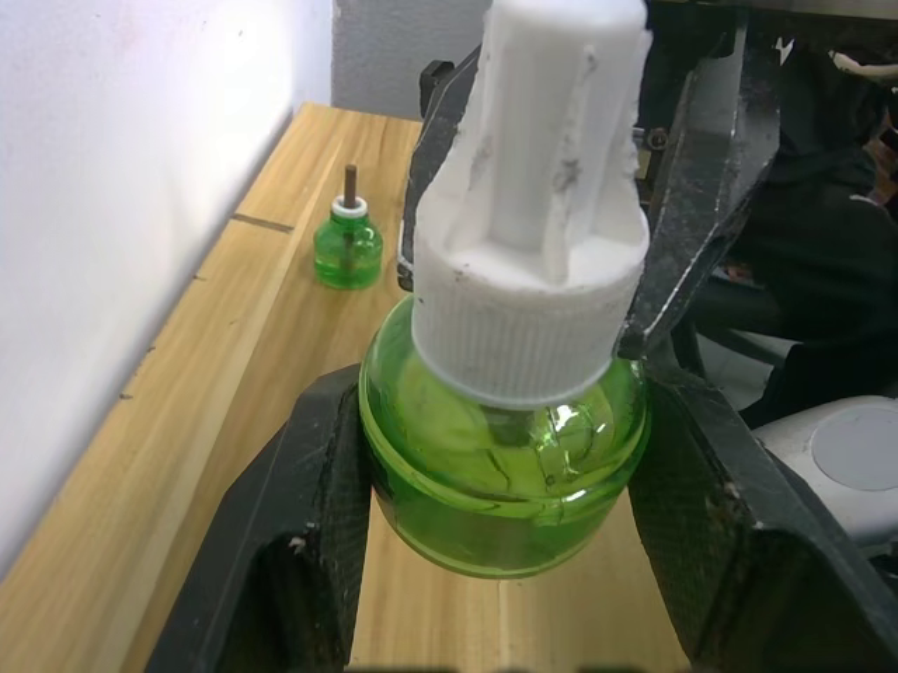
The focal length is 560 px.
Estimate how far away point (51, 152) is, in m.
0.245
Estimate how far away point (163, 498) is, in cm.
24.7
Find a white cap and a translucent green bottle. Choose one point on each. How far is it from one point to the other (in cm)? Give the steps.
White cap: at (531, 234), depth ≈ 5.5 cm
Translucent green bottle: at (494, 491), depth ≈ 6.7 cm
Difference across the image ≈ 2.9 cm
Depth difference = 6.7 − 5.5 = 1.2 cm
Distance = √(difference across the image² + depth difference²) = √(2.9² + 1.2²) = 3.1 cm
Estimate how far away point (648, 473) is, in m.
0.079
